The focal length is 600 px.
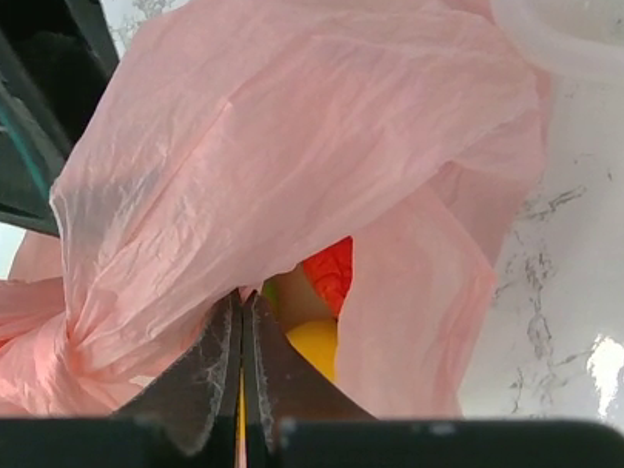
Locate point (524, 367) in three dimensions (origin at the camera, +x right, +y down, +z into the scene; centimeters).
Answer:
(11.3, 7.1, 33.4)

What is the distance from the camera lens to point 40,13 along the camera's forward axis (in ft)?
0.58

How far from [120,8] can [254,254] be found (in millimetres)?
375

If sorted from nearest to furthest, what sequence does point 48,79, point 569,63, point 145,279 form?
1. point 145,279
2. point 48,79
3. point 569,63

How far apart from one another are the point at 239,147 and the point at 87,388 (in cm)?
6.5

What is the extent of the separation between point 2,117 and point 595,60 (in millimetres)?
205

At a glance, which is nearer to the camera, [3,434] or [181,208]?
[3,434]

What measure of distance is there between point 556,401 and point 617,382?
3.0 centimetres

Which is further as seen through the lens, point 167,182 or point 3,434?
point 167,182

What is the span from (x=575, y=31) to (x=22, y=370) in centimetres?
31.3

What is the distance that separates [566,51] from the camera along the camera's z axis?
23.4 cm

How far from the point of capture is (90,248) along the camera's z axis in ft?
0.42

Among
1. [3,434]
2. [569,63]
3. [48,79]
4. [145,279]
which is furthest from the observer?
[569,63]

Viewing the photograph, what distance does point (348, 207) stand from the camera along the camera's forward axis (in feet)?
0.46

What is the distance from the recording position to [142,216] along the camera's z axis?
0.13m

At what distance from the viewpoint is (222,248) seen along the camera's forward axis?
5.04 inches

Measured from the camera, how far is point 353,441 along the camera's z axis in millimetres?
34

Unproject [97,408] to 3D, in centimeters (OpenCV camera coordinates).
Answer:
(-4.9, 4.0, 13.3)

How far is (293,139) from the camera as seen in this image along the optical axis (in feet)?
0.44

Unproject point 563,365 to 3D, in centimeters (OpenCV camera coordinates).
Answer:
(13.0, 6.9, 32.8)

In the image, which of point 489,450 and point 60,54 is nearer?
point 489,450

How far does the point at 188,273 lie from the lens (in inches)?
4.99

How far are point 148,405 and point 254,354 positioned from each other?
2.7 cm
